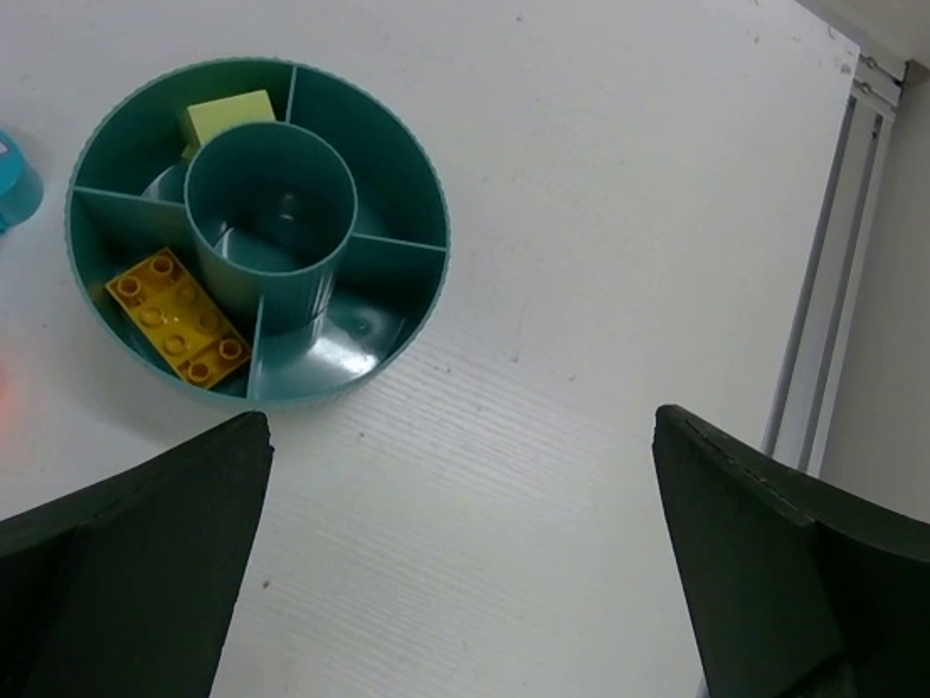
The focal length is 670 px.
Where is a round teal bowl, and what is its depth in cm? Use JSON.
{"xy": [303, 216], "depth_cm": 31.8}
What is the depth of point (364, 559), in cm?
34.0
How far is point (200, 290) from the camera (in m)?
0.296
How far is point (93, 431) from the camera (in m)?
0.314
